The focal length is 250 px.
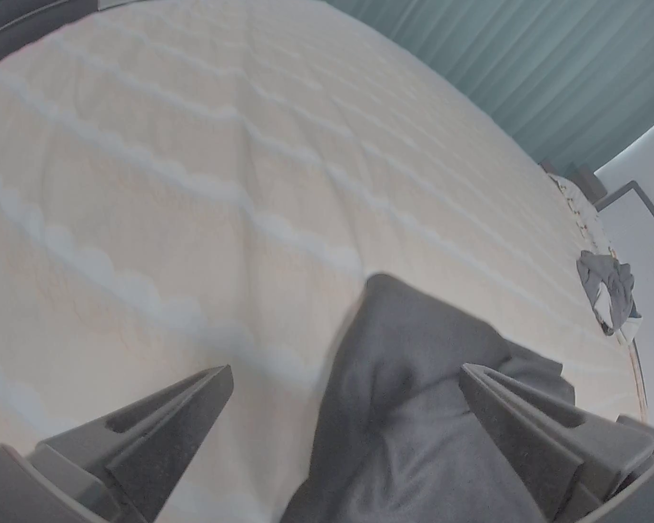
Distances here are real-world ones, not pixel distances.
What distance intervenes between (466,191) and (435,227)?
140 millimetres

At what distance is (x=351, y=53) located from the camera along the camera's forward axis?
0.418m

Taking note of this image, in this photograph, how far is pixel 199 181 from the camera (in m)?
0.144

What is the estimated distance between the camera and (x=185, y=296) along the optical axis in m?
0.114

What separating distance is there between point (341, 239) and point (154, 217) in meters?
0.120

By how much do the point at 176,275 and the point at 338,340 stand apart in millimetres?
95

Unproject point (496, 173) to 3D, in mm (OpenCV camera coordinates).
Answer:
(372, -192, 452)

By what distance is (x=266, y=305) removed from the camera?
131 mm

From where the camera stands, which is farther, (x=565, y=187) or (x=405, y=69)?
(x=565, y=187)

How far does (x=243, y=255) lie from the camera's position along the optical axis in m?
0.137

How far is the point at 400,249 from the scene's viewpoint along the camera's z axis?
0.198m

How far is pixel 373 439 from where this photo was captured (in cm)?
10.7

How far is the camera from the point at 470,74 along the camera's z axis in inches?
40.50

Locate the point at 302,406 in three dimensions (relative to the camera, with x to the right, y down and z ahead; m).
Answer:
(-0.013, 0.074, 0.116)

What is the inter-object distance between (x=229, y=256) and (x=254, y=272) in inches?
0.66

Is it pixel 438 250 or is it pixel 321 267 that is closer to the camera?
pixel 321 267

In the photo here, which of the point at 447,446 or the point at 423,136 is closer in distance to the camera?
the point at 447,446

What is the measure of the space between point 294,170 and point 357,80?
28.5 centimetres

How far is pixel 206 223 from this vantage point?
5.32 inches

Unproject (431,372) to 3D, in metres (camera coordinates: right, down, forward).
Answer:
(0.059, 0.064, 0.128)

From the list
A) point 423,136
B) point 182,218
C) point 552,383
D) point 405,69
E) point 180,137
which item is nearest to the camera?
point 182,218

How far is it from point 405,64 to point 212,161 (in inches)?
31.48

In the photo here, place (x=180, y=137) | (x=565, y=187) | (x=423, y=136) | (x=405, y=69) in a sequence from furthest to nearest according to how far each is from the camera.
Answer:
1. (x=565, y=187)
2. (x=405, y=69)
3. (x=423, y=136)
4. (x=180, y=137)
